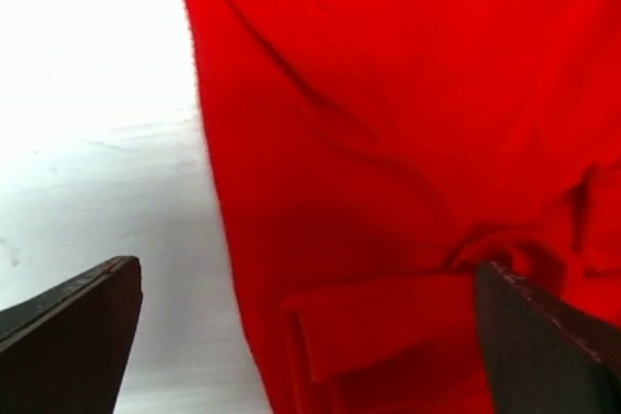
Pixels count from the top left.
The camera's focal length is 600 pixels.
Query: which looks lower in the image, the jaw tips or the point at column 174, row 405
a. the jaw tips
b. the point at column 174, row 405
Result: b
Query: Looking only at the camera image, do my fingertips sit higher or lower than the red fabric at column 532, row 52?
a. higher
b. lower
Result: b
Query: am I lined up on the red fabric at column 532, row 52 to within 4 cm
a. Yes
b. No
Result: b
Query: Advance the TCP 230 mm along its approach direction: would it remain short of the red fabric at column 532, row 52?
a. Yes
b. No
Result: b
